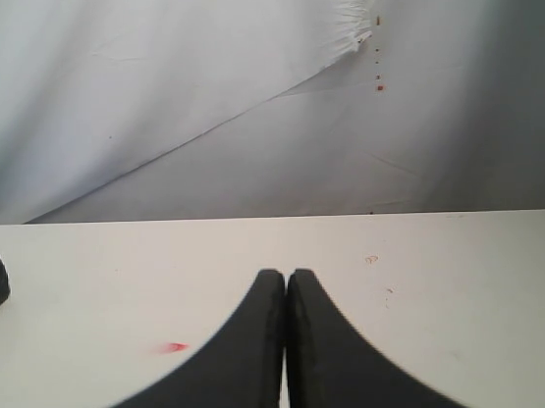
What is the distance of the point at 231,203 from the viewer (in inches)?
37.80

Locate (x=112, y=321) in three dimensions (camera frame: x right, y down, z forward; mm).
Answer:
(-166, 121, 509)

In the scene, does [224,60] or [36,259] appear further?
[224,60]

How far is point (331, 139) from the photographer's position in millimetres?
894

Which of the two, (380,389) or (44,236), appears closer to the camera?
(380,389)

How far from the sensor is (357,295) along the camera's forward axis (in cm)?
51.5

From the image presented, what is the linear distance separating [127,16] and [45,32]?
0.474 ft

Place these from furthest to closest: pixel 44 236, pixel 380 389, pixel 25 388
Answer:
pixel 44 236
pixel 25 388
pixel 380 389

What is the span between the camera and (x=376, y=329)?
1.517 ft

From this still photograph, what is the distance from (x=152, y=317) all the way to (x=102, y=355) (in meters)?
0.064

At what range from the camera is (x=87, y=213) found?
38.41 inches

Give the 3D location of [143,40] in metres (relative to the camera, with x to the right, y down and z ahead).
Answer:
(-0.221, -0.281, 0.835)

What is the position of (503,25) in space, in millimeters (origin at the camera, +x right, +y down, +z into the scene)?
(380, -293, 793)

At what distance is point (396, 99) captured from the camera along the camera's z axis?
0.855 m

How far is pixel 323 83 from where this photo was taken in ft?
2.795

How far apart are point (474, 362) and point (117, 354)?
320mm

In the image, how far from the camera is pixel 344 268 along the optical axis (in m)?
0.568

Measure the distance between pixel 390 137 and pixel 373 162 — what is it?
0.180 ft

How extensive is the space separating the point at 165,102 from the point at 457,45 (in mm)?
515

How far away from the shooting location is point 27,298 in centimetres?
56.0

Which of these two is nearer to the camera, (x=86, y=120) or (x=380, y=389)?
(x=380, y=389)

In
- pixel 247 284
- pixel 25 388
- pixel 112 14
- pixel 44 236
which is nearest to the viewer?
pixel 25 388

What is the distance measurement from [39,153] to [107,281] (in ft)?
1.489
